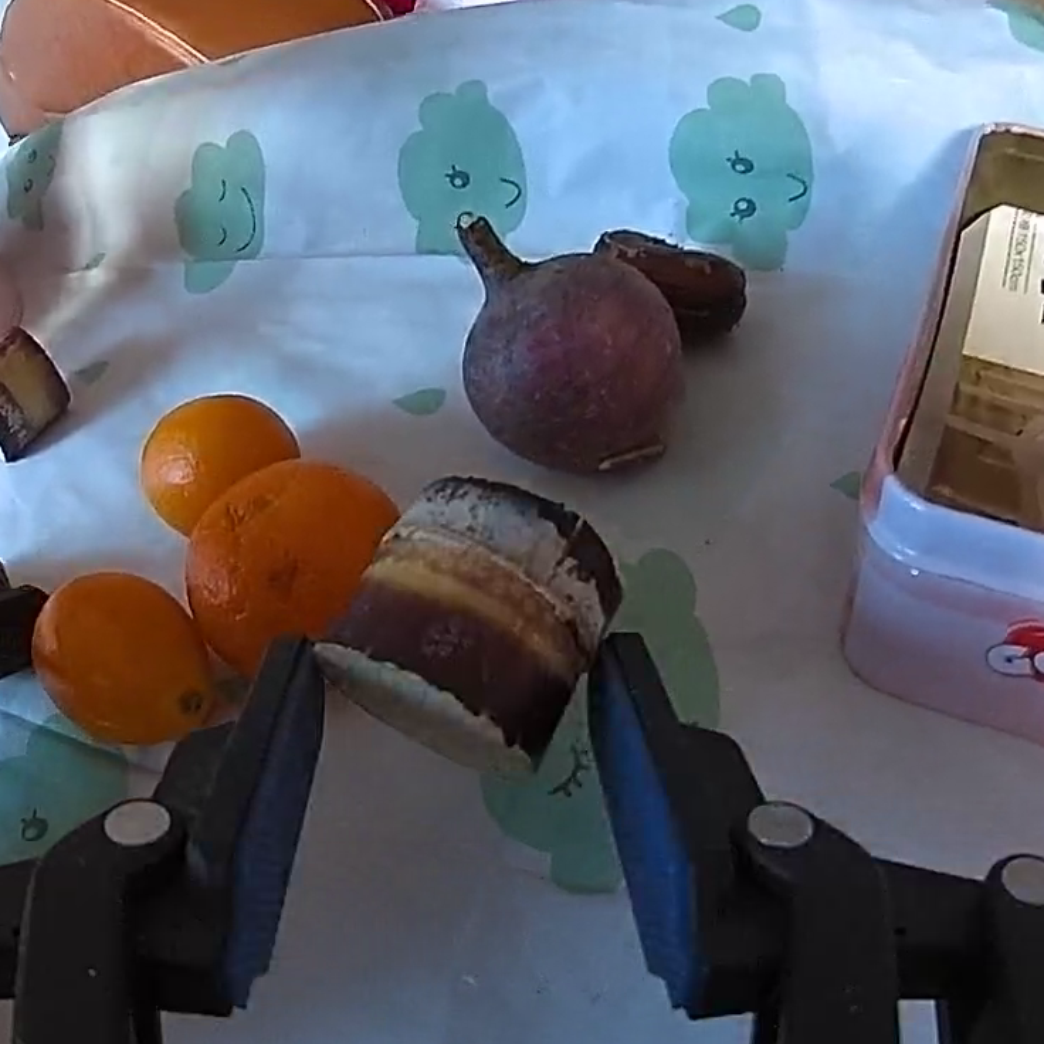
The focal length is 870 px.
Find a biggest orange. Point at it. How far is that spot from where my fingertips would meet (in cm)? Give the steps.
Where the fingertips would meet: at (456, 674), depth ≈ 12.9 cm
Biggest orange: at (278, 555), depth ≈ 15.5 cm
Forward = object depth - fingertip depth = 15.5 - 12.9 = 2.6 cm
Right of the fingertips ≈ -3.2 cm
Down from the fingertips ≈ -1.5 cm
Distance = √(forward² + right² + down²) = √(2.6² + (-3.2)² + (-1.5)²) = 4.4 cm
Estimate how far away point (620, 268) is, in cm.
18.5
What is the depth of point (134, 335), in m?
0.295
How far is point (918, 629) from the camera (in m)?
0.125
